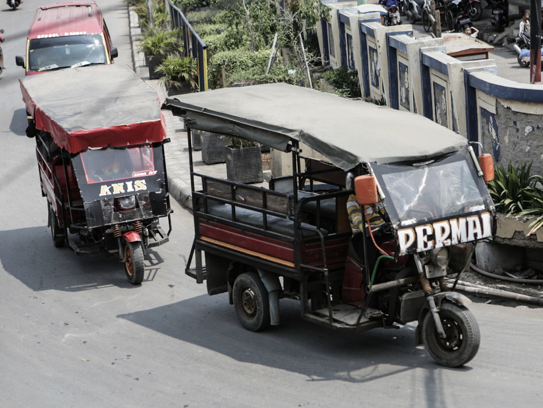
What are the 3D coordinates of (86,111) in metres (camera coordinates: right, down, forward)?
(-2.45, -1.22, 9.40)

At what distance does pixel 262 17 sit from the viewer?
1594 cm

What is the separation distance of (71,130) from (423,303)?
4.96 meters

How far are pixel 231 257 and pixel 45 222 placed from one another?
5530 mm

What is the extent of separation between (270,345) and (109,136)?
3.69 m

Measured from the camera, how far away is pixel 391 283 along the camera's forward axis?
592 centimetres

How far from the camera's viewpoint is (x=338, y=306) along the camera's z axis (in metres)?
6.53

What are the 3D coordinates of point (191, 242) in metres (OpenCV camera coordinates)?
(-1.18, 0.57, 10.42)

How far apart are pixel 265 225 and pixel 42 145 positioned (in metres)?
5.04

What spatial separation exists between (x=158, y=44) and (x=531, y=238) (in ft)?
50.6

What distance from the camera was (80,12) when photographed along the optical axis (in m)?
19.3

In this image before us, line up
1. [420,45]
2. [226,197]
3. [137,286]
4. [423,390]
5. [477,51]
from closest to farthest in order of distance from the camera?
1. [423,390]
2. [226,197]
3. [137,286]
4. [420,45]
5. [477,51]

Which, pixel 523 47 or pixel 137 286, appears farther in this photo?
pixel 523 47

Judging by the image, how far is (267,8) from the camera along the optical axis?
636 inches

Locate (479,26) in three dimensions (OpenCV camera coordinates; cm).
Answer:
(710, -605, 2424)

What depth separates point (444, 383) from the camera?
5.70 meters

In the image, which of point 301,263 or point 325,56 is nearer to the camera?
point 301,263

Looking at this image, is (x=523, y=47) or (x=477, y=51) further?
(x=523, y=47)

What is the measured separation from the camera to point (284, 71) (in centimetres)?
1544

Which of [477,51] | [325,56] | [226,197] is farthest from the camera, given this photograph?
[325,56]

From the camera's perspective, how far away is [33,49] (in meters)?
17.0

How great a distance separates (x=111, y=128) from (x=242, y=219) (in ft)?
8.85

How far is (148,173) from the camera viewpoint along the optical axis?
920cm
